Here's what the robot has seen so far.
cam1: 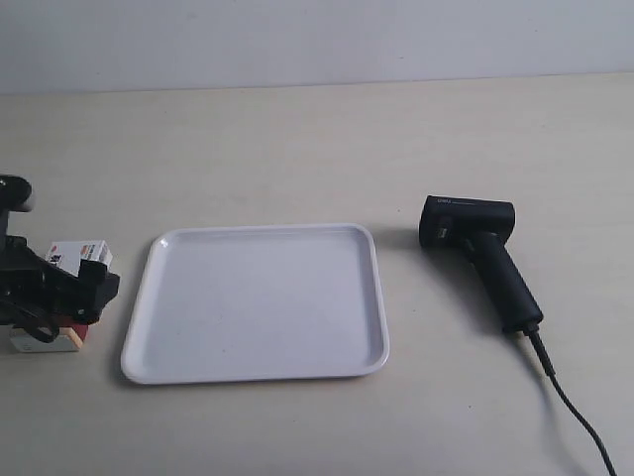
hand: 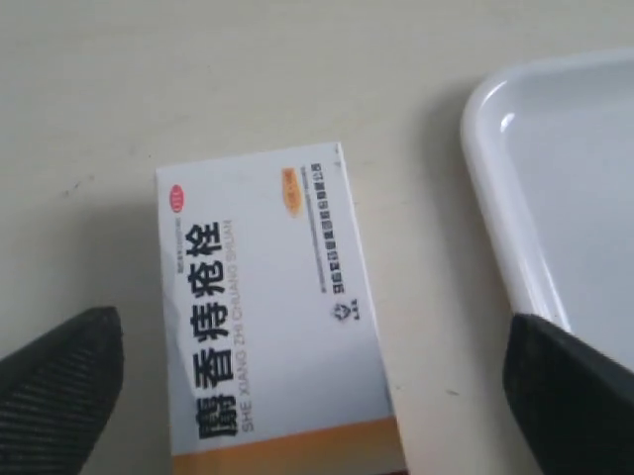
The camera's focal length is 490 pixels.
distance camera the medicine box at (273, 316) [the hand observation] I'd say 0.131 meters.
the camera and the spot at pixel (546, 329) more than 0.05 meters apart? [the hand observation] Yep.
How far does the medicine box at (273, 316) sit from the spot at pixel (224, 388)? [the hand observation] Roughly 0.021 meters in a straight line.
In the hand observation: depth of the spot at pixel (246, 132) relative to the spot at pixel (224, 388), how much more Around 0.059 meters deeper.
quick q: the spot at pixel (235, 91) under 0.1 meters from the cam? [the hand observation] Nope.
